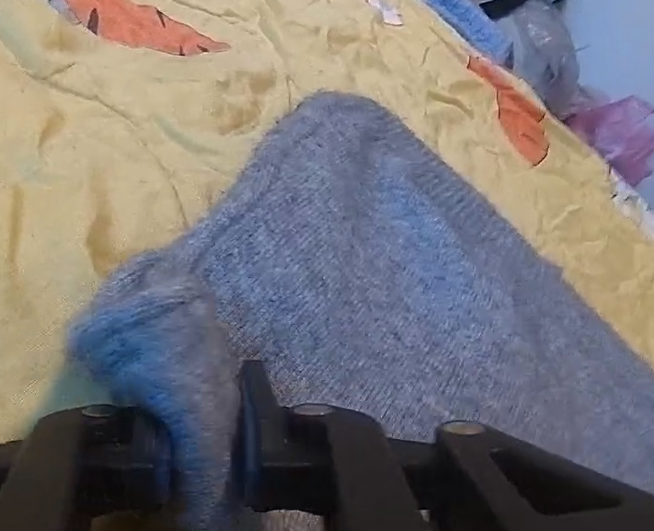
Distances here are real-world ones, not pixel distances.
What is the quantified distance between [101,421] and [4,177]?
96 millimetres

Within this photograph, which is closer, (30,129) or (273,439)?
(273,439)

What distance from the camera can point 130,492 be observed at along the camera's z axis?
3.65 inches

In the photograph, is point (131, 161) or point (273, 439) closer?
point (273, 439)

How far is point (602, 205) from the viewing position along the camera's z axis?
1.830 feet

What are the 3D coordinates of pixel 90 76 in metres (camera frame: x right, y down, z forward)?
(-0.081, -0.065, 0.223)

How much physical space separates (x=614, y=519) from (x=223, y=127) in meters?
0.21

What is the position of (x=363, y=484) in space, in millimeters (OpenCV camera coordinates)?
(5, 27, 83)

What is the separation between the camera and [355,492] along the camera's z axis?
81mm

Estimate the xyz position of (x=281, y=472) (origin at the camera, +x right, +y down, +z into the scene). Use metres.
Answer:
(-0.006, 0.030, 0.097)

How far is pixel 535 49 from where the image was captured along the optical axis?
1754mm

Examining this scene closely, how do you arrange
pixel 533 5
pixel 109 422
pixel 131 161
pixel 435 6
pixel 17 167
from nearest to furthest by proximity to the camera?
1. pixel 109 422
2. pixel 17 167
3. pixel 131 161
4. pixel 435 6
5. pixel 533 5

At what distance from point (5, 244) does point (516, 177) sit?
37.9 centimetres

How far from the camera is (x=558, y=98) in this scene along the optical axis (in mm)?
1903

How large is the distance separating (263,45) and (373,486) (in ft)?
0.98

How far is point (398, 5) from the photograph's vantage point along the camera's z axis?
1.855 feet

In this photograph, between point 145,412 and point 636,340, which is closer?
point 145,412

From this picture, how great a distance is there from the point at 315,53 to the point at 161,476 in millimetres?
316

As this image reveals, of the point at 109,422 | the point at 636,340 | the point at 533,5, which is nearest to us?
the point at 109,422

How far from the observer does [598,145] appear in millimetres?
1950

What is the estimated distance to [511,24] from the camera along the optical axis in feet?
5.71

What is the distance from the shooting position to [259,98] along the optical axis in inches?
11.33
